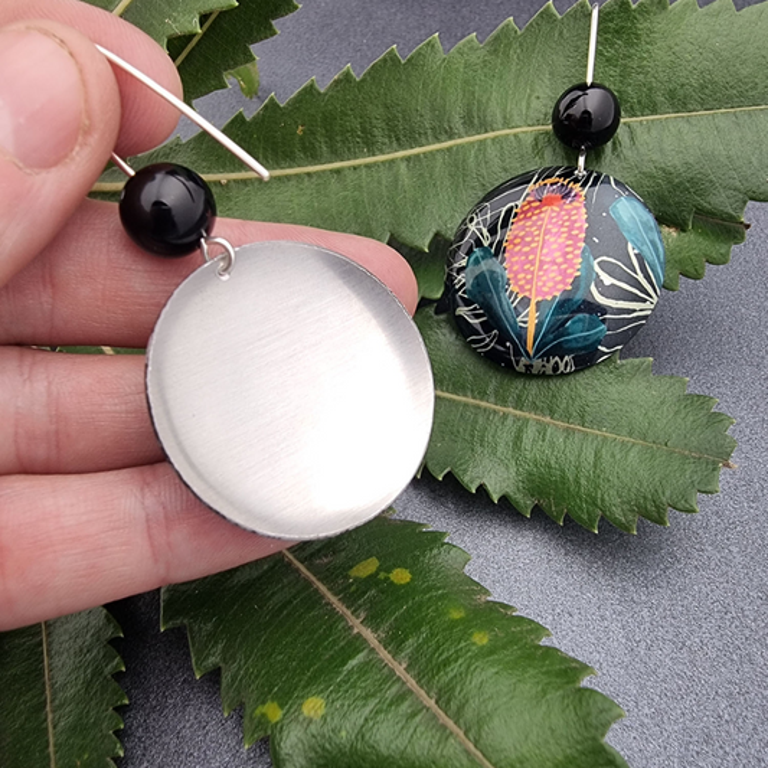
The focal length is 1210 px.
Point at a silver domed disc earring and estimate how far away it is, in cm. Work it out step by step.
Position in the image: (277, 368)
Edge pixels: (100, 48), (368, 519)
Apparent span = √((368 − 100)² + (519 − 48)²) = 542 px
Actual span ≈ 5.7 cm
Distance = focal length × actual span / apparent span = 1210 × 5.7 / 542 = 12.7 cm
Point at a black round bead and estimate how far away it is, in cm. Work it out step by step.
Position in the image: (167, 209)
Edge pixels: (124, 186), (209, 232)
Apparent span = √((209 − 124)² + (232 − 186)²) = 97 px
Actual span ≈ 1.0 cm
Distance = focal length × actual span / apparent span = 1210 × 1.0 / 97 = 12.5 cm
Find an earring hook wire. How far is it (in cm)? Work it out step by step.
Position in the image: (185, 113)
Edge pixels: (97, 46), (268, 179)
Apparent span = √((268 − 97)² + (179 − 46)²) = 217 px
Actual span ≈ 2.3 cm
Distance = focal length × actual span / apparent span = 1210 × 2.3 / 217 = 12.8 cm
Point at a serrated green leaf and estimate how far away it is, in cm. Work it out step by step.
Position in the image: (572, 434)
Edge pixels: (437, 405), (722, 466)
Apparent span = √((722 − 437)² + (466 − 405)²) = 291 px
Actual span ≈ 3.5 cm
Distance = focal length × actual span / apparent span = 1210 × 3.5 / 291 = 14.6 cm
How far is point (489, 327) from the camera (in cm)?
15.0
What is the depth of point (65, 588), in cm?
13.1
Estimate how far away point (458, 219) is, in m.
0.16
